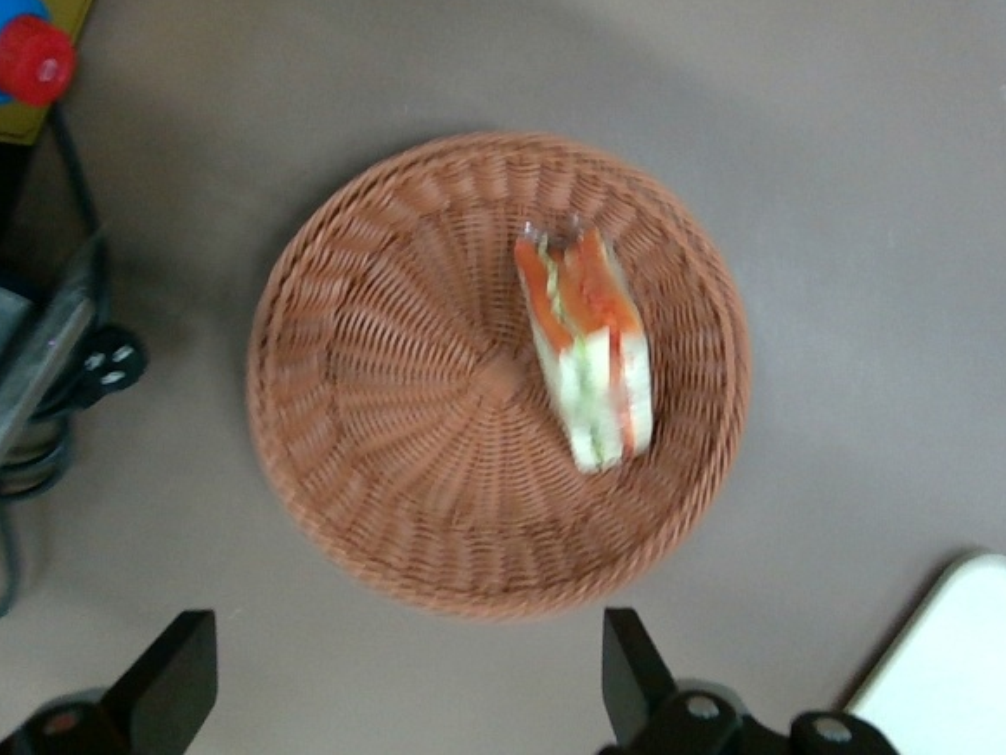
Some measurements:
Prompt: farther from camera: the sandwich at (586, 348) or the round reddish-brown basket at (395, 411)? Reply in plain English.
Response: Probably the round reddish-brown basket.

Prompt: Which is further into the scene, the yellow emergency-stop box at (16, 28) or the cream tray at (975, 651)? Reply in plain English.
Response: the cream tray

Prompt: The sandwich at (586, 348) — real length in meters? Reply in plain English.
Response: Best guess, 0.140 m.

Prompt: I'm about to grab the round reddish-brown basket at (395, 411). How wide is it in meters? Reply in plain English.
Response: The round reddish-brown basket at (395, 411): about 0.288 m.

